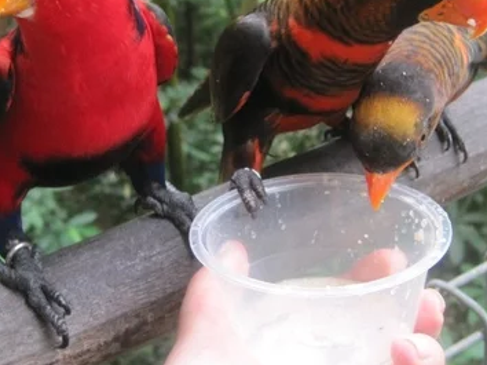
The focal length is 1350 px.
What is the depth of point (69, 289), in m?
0.530
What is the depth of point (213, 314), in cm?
52.7
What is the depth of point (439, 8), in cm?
58.7
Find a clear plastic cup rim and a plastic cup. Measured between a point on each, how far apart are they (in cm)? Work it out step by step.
Clear plastic cup rim: pixel (328, 292), depth ≈ 50.3 cm
Plastic cup: pixel (322, 273), depth ≈ 58.0 cm
Offset across the image ≈ 0.4 cm
Depth offset = 58.0 - 50.3 = 7.7 cm
Straight-line distance = √(offset across the image² + depth offset²) = √(0.4² + 7.7²) = 7.7 cm
